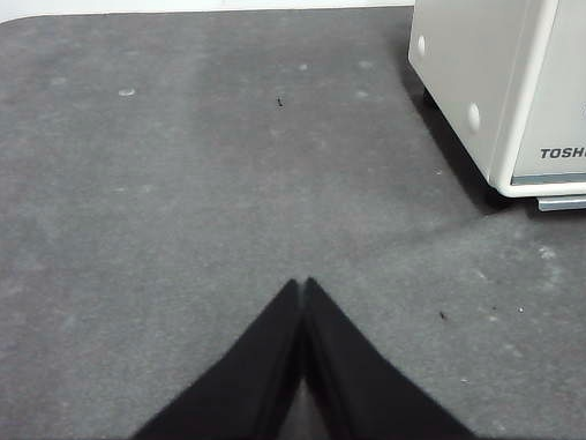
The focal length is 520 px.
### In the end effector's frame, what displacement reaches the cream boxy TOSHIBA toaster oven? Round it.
11 cm right, 4 cm up, 16 cm forward

